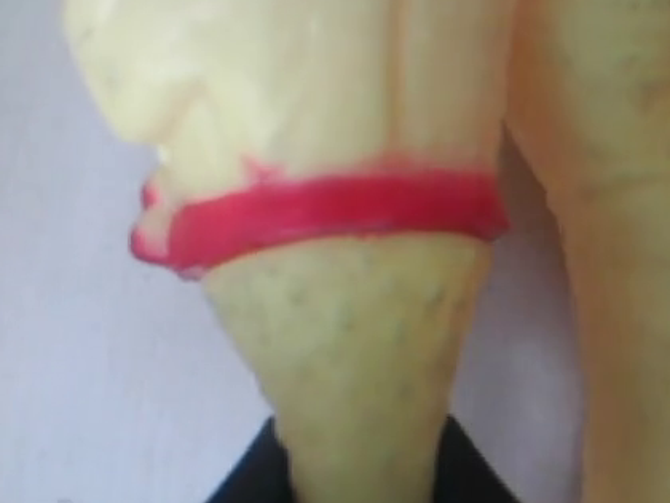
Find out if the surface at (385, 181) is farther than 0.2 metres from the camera No.
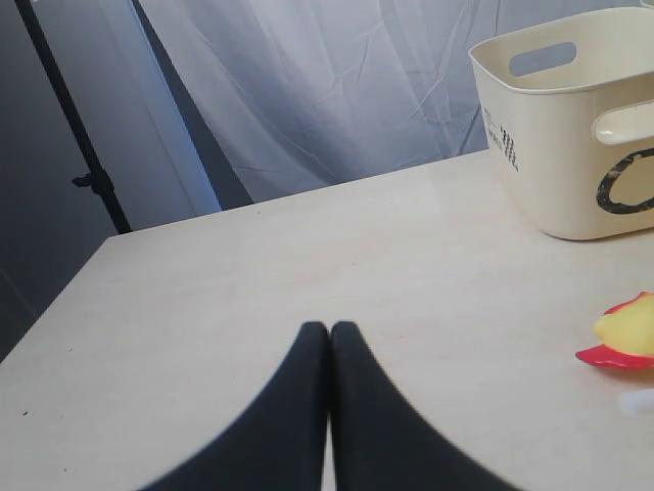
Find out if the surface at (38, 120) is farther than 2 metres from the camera No.
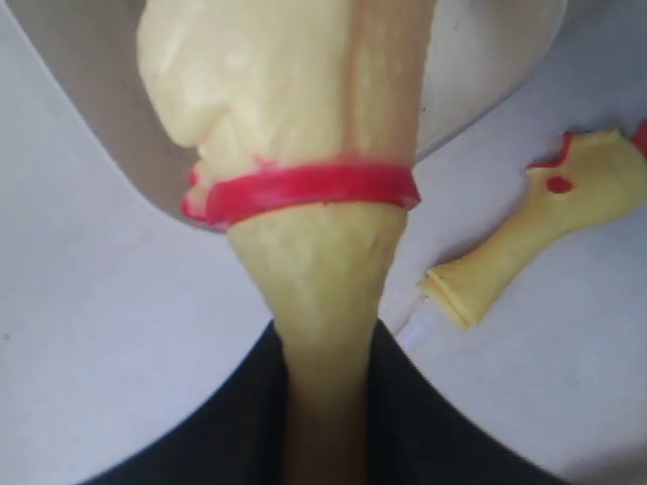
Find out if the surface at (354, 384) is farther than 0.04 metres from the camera Yes.
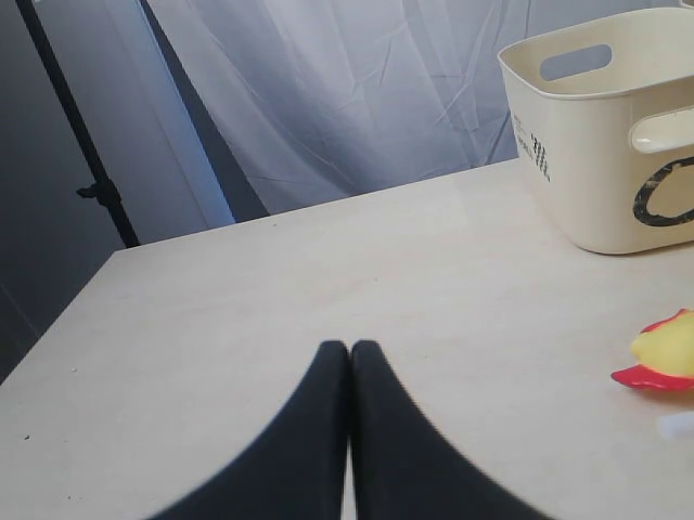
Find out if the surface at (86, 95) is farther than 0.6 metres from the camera Yes.
